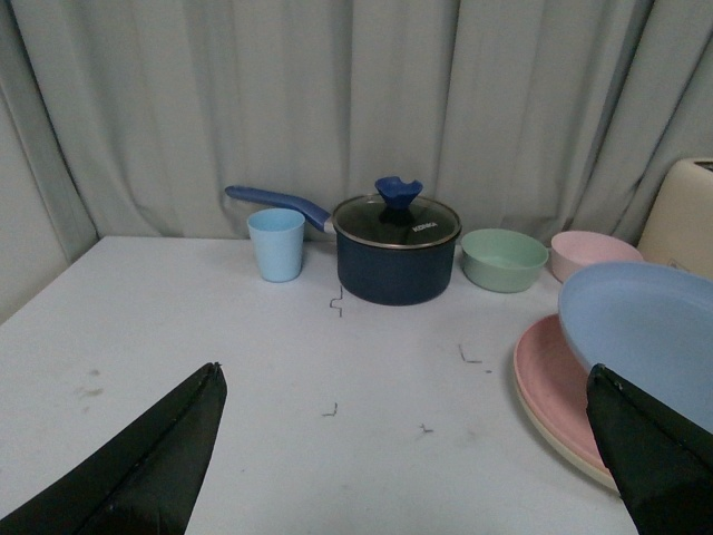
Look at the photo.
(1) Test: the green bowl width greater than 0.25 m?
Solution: no
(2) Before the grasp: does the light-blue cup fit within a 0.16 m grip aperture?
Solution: yes
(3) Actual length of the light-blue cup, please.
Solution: 0.103 m
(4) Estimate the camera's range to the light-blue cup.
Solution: 0.630 m
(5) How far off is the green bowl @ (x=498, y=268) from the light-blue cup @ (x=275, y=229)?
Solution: 0.309 m
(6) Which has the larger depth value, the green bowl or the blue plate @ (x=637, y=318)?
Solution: the green bowl
